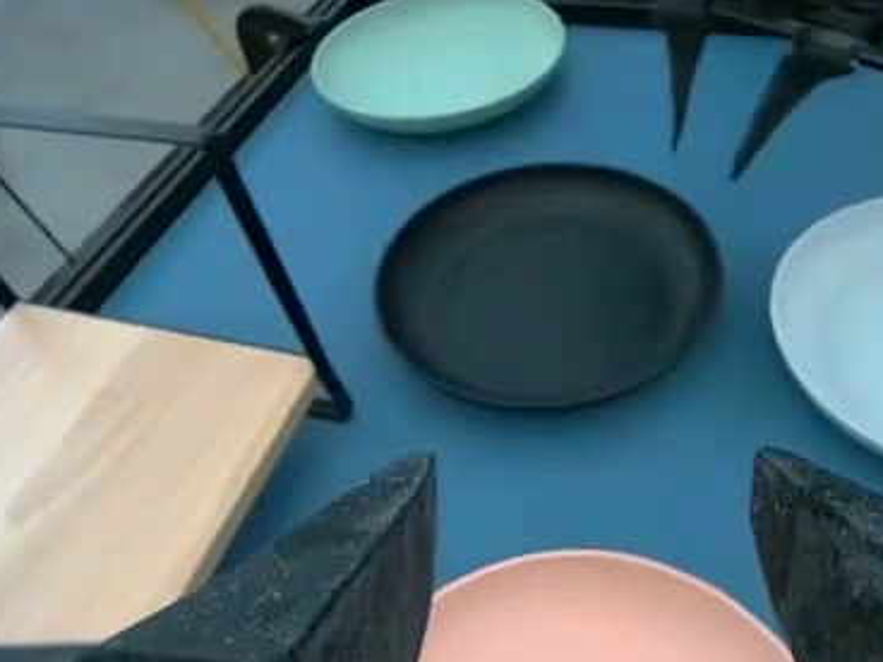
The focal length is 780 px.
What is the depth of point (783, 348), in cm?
38.6
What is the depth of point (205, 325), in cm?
47.1
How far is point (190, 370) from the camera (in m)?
0.384
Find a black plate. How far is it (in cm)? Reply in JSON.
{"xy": [553, 267], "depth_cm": 46.9}
